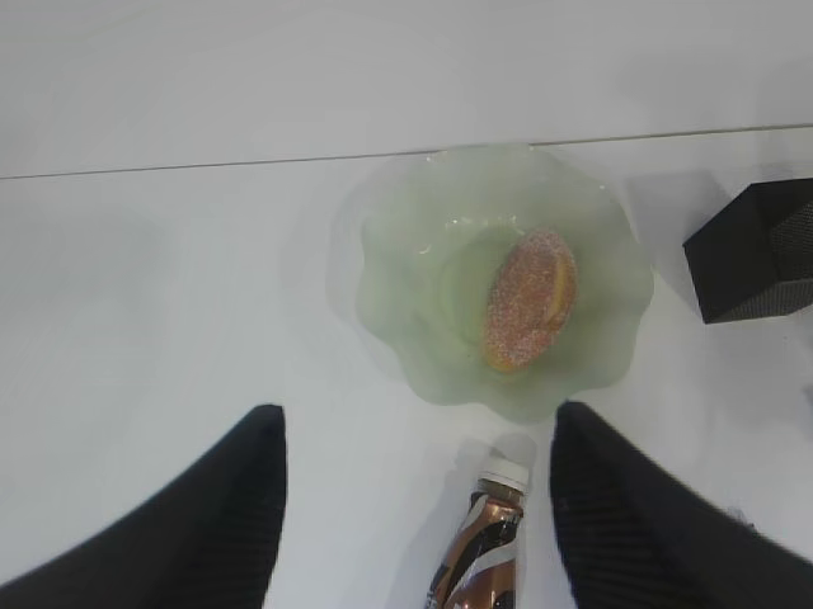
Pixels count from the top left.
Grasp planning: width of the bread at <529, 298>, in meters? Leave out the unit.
0.059
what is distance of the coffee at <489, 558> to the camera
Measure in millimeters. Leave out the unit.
406
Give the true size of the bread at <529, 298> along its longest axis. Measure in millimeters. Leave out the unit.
116
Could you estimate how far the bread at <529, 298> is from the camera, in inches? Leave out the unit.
17.6
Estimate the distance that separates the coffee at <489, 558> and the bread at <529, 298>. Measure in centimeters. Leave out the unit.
17.5
